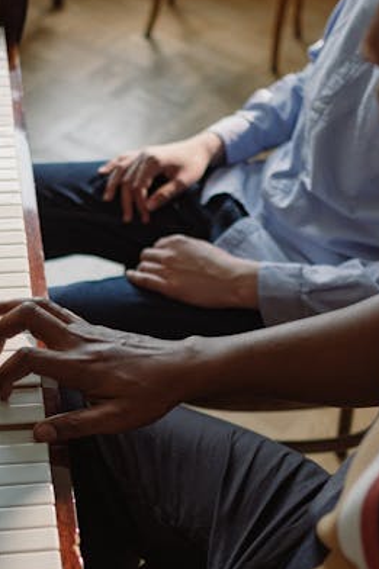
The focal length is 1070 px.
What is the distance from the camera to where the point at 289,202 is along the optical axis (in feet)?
6.34

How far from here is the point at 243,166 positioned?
212 cm

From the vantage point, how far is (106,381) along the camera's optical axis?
1347 millimetres

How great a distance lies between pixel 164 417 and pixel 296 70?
8.31ft

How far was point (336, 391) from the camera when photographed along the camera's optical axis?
147cm

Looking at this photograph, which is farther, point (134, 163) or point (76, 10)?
point (76, 10)

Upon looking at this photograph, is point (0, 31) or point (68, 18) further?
point (68, 18)

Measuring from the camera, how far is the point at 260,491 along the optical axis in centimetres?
139

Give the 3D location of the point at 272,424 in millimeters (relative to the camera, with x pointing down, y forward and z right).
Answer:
(341, 2593, 201)

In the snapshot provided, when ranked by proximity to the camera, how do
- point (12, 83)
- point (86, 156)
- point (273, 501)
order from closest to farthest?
point (273, 501), point (12, 83), point (86, 156)

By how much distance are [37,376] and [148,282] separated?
0.51 metres

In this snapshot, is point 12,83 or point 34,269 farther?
point 12,83

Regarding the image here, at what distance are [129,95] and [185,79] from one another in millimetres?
227

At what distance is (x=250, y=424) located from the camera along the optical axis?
259 centimetres

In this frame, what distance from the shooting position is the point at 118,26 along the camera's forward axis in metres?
3.97

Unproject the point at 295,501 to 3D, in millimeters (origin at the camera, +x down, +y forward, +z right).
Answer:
(277, 1356, 135)

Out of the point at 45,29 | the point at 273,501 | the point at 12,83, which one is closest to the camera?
the point at 273,501

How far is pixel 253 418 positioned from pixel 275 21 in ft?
6.01

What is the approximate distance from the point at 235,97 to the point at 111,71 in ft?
1.45

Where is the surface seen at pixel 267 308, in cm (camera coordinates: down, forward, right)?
(4, 176, 13)

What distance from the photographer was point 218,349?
1.44 meters

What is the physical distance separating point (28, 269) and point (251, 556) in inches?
20.3

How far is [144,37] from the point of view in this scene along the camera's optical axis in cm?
393
